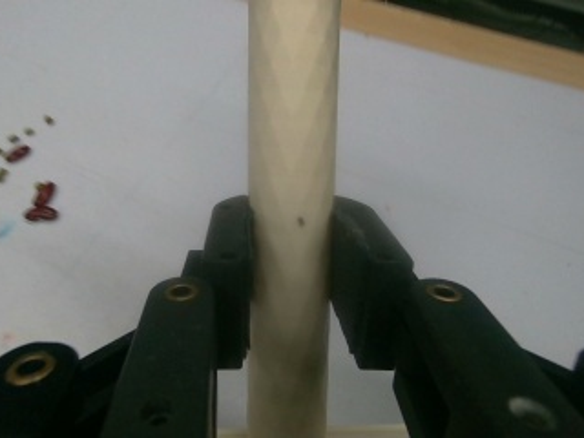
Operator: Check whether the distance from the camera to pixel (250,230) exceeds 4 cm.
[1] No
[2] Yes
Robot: [2]
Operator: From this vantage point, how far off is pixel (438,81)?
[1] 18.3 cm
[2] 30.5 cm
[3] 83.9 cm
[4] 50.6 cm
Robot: [2]
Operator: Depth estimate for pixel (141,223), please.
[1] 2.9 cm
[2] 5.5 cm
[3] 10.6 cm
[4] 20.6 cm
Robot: [4]
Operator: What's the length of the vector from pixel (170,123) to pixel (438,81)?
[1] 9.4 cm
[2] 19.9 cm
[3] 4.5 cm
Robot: [2]
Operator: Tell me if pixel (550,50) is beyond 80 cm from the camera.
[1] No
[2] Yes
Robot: [1]
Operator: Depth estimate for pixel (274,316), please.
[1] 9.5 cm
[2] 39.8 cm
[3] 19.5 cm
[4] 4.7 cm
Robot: [1]
